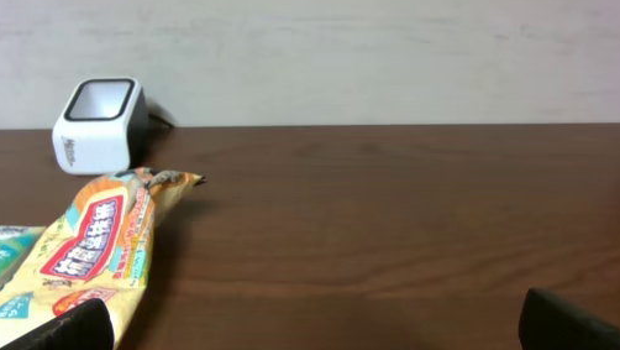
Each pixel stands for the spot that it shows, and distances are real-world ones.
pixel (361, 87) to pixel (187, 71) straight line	25.0 cm.
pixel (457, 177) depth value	47.8 cm.
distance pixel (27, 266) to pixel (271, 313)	18.7 cm.
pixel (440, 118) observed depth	61.0 cm.
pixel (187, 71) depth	57.0 cm.
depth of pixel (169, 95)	58.7 cm.
